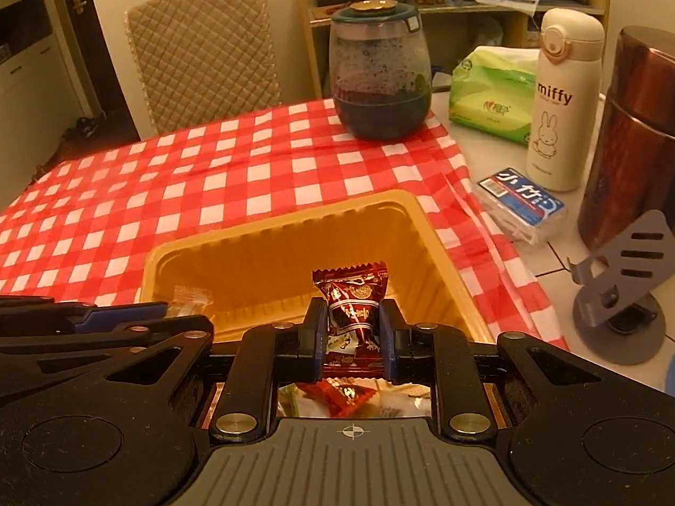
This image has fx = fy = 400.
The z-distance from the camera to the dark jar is 43.1 cm.
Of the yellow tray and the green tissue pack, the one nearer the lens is the yellow tray.
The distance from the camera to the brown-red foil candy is 13.7 cm.
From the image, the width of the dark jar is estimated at 12.1 cm.
